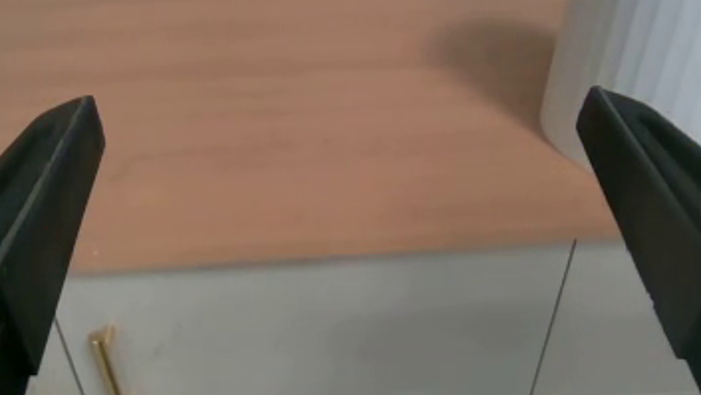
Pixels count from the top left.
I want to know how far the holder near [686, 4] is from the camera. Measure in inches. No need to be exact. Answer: 16 in, roughly.
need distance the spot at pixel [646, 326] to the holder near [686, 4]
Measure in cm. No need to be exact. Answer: About 28 cm.
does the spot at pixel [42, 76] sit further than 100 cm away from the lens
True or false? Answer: false
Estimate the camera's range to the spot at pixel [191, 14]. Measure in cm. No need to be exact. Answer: The depth is 73 cm.
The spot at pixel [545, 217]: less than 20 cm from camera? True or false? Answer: false
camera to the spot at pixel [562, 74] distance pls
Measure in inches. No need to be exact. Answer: 20 in.
